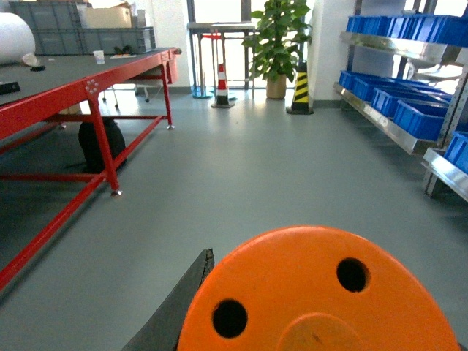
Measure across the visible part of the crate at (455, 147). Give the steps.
Real size ≈ 18.6 cm
Edges: (455, 131), (455, 165)
Size in the image = 165 - 131 = 34 px
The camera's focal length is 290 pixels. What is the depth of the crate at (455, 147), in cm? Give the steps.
Distance from the camera = focal length × real size / size in the image = 290 × 18.6 / 34 = 158.6 cm
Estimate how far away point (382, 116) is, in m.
2.38
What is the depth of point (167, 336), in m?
0.07
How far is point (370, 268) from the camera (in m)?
0.07
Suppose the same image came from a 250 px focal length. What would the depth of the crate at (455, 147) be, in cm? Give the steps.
Distance from the camera = focal length × real size / size in the image = 250 × 18.6 / 34 = 136.8 cm
